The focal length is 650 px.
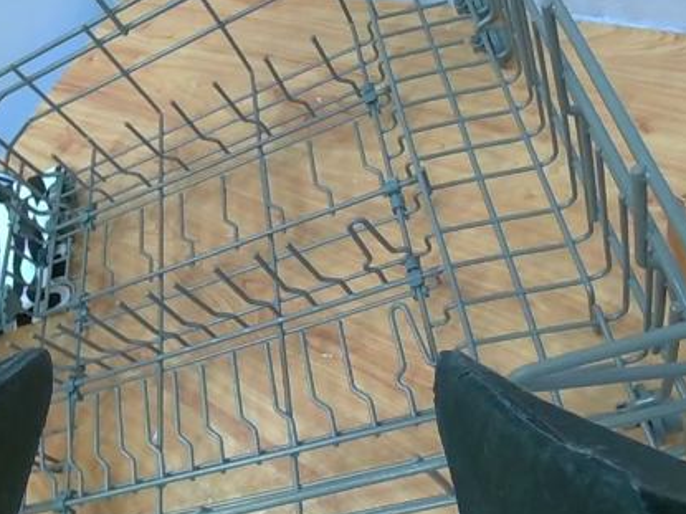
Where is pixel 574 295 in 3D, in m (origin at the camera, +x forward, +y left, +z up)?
(0.450, -0.154, -0.026)

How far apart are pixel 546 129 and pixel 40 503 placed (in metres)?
0.516

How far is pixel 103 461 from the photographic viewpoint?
0.514m

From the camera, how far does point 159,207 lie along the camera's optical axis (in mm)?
647

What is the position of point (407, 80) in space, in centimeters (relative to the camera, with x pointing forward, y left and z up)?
(58.8, -5.6, 15.7)

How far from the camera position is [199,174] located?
0.652 meters

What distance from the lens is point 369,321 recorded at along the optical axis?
1.629 ft

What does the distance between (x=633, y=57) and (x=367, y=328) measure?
29.7 cm

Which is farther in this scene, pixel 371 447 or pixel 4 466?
pixel 371 447

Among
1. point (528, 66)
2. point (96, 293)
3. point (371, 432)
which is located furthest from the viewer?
point (96, 293)

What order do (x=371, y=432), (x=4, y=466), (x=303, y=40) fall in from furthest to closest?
(x=303, y=40), (x=371, y=432), (x=4, y=466)

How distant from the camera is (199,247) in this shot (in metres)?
0.603

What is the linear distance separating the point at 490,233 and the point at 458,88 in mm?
156

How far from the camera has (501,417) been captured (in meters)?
0.111

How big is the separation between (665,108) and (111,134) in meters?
0.562

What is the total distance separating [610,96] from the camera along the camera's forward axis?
24.1cm

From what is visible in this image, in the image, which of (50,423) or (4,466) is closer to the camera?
(4,466)

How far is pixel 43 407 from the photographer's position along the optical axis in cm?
13.8

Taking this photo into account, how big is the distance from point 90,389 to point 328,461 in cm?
24.2

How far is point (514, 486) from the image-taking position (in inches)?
4.13

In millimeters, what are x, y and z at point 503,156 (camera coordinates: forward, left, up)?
(530, -125, 79)

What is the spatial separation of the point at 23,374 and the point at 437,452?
0.353m

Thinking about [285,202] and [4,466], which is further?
[285,202]
